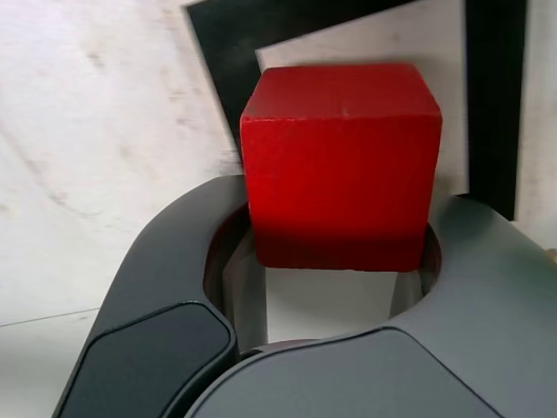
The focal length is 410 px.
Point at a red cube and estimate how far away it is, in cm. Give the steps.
Pixel: (338, 166)
Endpoints: (243, 167), (435, 167)
Size in pixels = 435 − 243 = 192 px
Physical size ≈ 4.0 cm
Depth = focal length × physical size / size in pixels = 410 × 4.0 / 192 = 8.5 cm
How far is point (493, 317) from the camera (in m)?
0.066
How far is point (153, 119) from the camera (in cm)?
14.4
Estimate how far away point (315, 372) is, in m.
0.061
